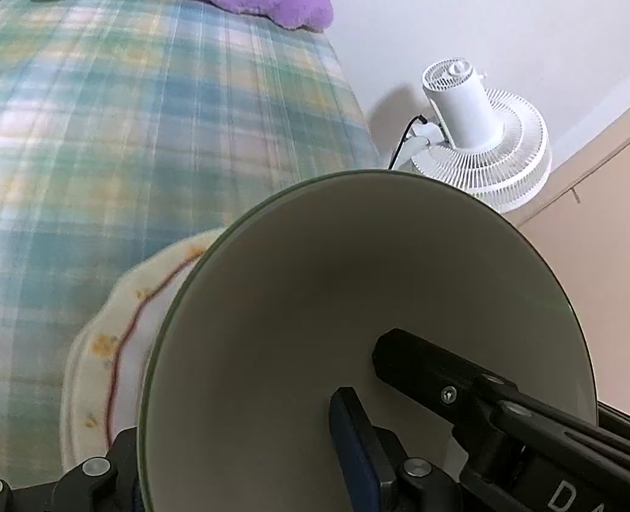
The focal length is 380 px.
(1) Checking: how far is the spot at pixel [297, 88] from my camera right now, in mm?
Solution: 384 mm
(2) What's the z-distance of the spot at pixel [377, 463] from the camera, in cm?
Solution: 7.7 cm
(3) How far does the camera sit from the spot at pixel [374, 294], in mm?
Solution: 124 mm
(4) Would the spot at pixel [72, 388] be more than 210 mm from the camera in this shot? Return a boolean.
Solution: False
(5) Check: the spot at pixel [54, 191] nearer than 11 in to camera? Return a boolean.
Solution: True
